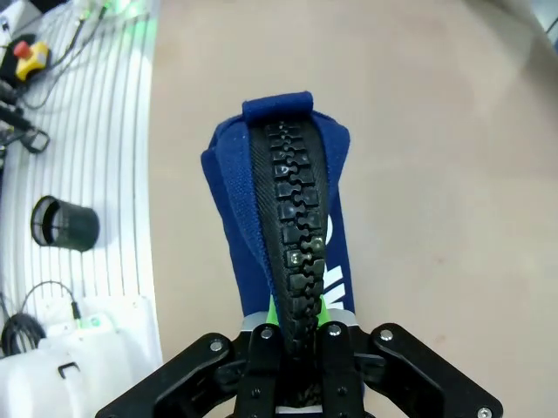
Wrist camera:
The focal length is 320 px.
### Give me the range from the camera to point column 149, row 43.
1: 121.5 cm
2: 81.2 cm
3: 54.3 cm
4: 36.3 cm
3

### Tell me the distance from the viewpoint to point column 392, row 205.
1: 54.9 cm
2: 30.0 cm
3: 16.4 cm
2

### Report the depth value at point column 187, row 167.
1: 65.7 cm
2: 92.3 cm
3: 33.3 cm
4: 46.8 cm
3

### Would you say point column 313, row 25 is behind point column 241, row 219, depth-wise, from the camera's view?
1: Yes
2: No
1

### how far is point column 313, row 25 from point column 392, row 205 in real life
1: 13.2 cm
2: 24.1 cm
2

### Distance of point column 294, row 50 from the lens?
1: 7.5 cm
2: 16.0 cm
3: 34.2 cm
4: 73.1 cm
3

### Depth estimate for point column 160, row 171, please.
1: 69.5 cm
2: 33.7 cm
2

